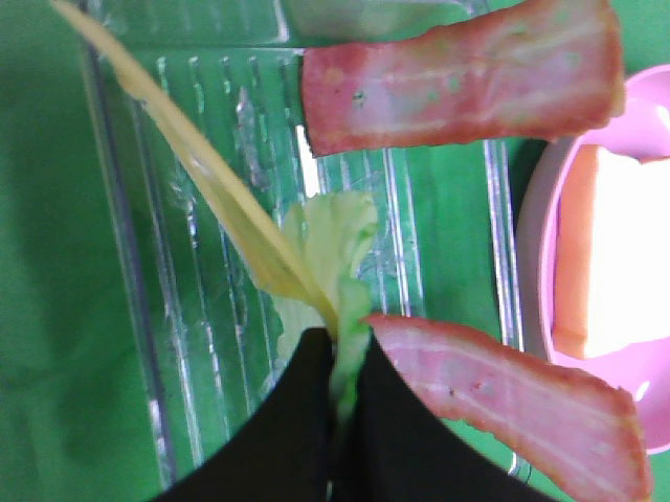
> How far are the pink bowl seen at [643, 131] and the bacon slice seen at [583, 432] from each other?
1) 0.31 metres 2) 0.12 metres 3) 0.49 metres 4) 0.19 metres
4
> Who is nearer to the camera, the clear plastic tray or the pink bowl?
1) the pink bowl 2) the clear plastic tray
2
